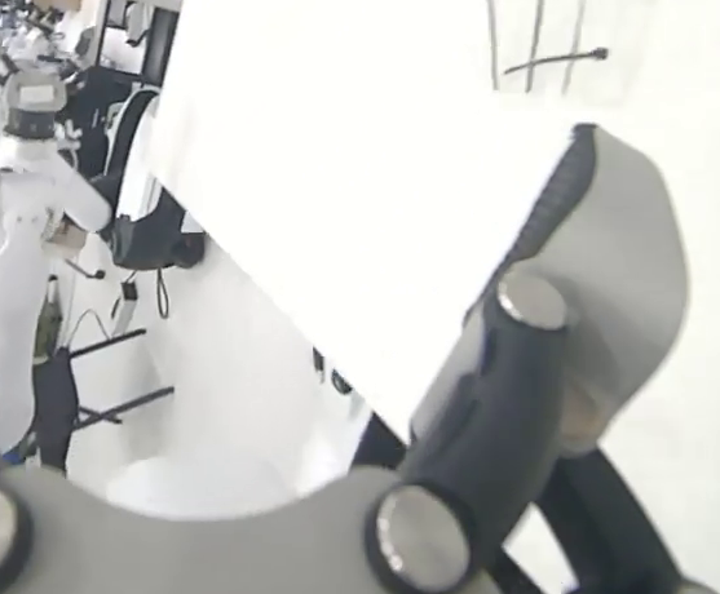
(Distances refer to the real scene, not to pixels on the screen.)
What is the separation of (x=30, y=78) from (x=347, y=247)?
1.438ft

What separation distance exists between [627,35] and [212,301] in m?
2.024

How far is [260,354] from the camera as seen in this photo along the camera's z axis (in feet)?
6.404

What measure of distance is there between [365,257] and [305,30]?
0.231 metres

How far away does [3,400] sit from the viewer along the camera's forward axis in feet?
2.446

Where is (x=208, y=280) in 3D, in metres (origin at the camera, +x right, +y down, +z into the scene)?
(-0.569, -0.063, 2.232)

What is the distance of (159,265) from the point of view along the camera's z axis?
6.928ft

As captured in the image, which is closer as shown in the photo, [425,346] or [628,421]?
[628,421]

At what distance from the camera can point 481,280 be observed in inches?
14.29

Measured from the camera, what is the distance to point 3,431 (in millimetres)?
765

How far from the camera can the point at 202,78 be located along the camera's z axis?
0.694m

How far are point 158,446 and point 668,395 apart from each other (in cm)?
260.0

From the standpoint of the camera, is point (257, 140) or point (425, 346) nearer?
point (425, 346)

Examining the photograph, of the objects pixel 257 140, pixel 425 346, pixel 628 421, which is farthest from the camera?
pixel 257 140

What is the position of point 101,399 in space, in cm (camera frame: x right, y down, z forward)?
(-142.1, 57.4, 323.5)

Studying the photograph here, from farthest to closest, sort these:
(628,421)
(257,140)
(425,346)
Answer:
(257,140) → (425,346) → (628,421)

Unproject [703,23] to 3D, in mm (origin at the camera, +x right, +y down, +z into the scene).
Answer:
(147, -121, 272)

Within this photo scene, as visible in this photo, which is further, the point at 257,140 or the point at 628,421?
the point at 257,140

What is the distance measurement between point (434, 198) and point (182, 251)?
1925mm

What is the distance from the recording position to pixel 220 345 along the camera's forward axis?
2.159 meters

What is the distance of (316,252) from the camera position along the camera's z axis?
48.9cm

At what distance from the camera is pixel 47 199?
2.114 ft

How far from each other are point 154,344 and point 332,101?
240.1 cm
